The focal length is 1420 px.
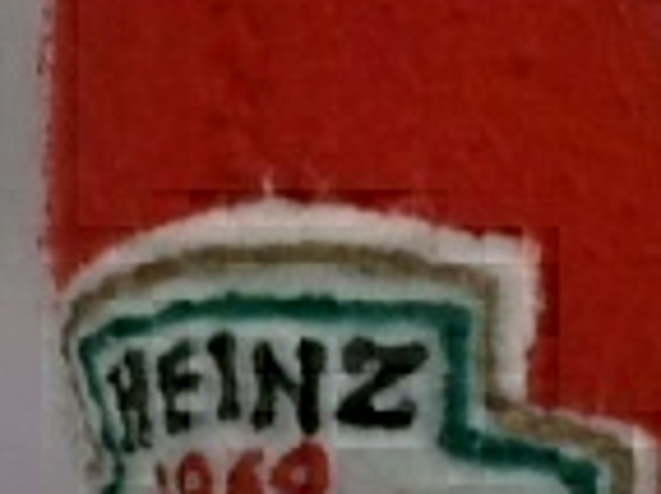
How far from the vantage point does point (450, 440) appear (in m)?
0.129

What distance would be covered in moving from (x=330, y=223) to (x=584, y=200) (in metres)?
0.024

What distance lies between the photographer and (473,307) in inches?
5.15

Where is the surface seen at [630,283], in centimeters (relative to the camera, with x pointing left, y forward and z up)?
(-2.7, 13.5, -0.3)

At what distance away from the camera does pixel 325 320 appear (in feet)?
0.423

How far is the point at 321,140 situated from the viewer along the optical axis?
13.1cm

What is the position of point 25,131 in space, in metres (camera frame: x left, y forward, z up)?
(0.086, 0.399, 0.033)

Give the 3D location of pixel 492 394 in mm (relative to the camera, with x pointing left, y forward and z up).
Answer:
(-14, 130, -13)

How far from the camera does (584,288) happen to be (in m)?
0.134

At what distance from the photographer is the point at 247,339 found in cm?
12.9

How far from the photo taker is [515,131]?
0.134 m

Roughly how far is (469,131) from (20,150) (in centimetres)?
28.5

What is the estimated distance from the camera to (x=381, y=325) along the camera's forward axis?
0.424ft

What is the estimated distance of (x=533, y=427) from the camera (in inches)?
5.15
